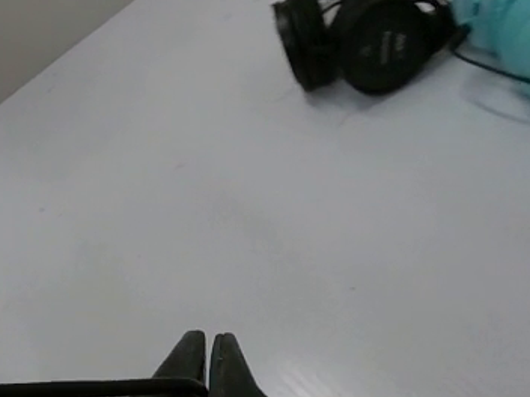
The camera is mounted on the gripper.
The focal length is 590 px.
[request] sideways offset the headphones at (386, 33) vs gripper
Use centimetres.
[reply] From here, 10.6 centimetres to the right.
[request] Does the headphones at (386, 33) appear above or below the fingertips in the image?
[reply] In the image, the headphones at (386, 33) is above the fingertips.
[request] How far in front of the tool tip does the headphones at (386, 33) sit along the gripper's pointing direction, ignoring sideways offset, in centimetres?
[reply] 29.4 centimetres or so.
